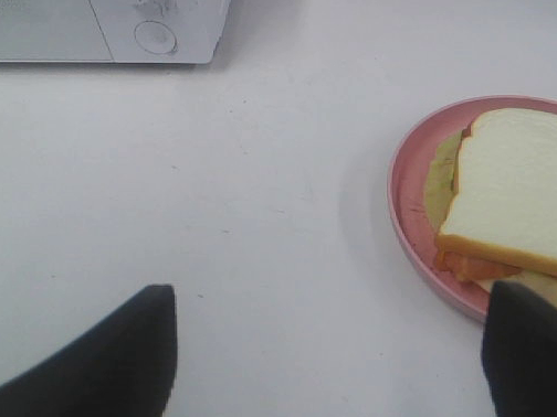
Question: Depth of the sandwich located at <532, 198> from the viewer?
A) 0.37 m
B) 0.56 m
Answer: A) 0.37 m

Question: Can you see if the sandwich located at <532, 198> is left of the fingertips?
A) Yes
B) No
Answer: B) No

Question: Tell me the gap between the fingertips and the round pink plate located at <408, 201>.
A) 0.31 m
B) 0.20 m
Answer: A) 0.31 m

